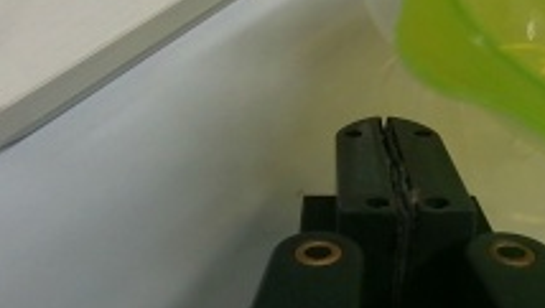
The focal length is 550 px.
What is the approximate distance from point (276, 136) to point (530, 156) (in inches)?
2.42

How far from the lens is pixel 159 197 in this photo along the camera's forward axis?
125mm

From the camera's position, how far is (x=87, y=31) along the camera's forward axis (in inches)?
5.16

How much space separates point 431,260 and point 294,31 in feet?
0.303

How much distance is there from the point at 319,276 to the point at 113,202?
0.069 meters

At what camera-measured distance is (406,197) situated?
80 millimetres

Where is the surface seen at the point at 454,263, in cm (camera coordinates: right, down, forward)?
(2.5, 1.5, 7.5)

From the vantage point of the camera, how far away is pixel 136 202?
0.405ft

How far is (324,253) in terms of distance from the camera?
0.235 feet

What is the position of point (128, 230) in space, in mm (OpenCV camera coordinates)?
(-30, 16, 120)

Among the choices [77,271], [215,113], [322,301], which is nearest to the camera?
[322,301]

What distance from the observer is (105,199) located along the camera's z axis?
12.4 centimetres

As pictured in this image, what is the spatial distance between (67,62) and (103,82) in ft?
0.040

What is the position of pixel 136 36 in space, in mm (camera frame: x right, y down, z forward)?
(-32, -28, 136)

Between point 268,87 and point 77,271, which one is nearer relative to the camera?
point 77,271

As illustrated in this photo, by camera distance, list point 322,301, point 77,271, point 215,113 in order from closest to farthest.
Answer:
point 322,301 < point 77,271 < point 215,113

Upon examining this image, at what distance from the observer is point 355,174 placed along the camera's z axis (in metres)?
0.086

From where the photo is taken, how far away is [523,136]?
4.90 inches

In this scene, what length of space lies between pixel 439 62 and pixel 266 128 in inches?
1.74

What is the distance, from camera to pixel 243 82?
0.467ft

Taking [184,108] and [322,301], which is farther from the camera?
[184,108]

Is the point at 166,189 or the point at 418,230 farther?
the point at 166,189

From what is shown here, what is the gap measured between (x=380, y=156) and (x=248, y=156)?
47mm
